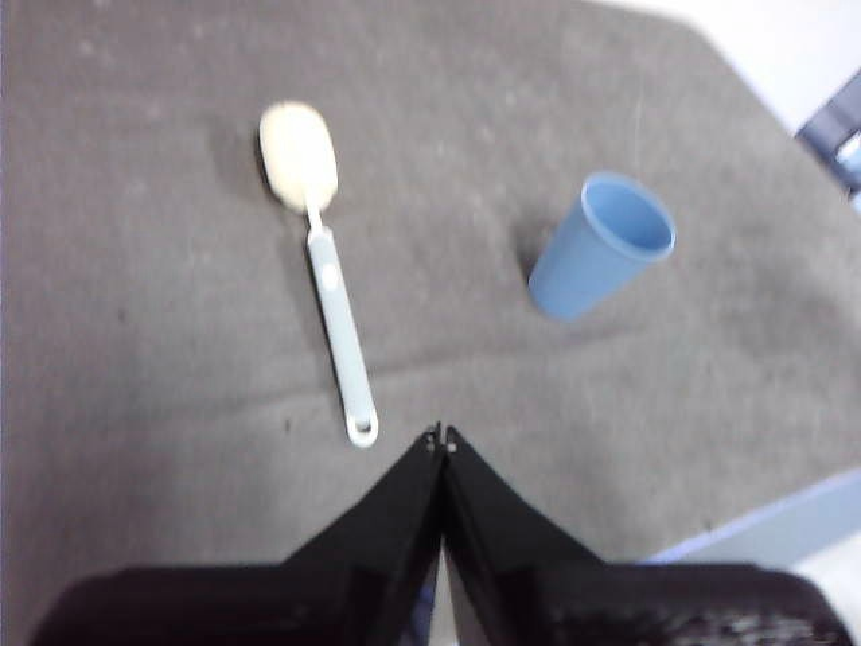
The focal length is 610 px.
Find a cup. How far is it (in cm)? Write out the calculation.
Pixel: (596, 259)
Edges: (566, 319), (645, 188)
Apparent span = √((645 − 566)² + (319 − 188)²) = 153 px
Actual span ≈ 12.3 cm
Distance from the camera = focal length × actual span / apparent span = 610 × 12.3 / 153 = 49.0 cm
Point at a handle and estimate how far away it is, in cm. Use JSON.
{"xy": [359, 413], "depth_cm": 39.2}
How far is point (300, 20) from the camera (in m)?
0.627
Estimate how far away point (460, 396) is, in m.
0.441
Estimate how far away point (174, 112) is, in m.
0.490
